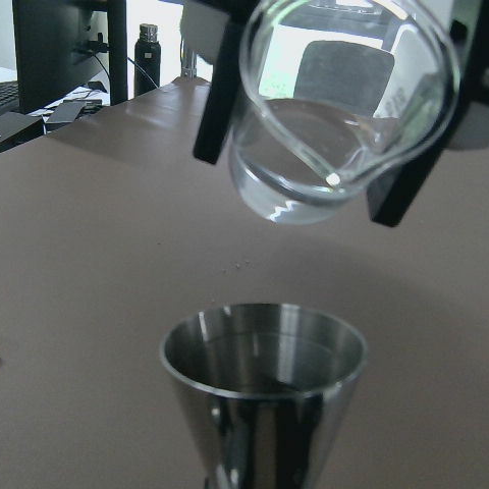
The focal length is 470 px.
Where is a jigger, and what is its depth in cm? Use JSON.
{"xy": [265, 374], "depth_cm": 13.4}
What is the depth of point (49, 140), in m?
0.828
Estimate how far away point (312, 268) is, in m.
0.591
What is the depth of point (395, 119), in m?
0.113
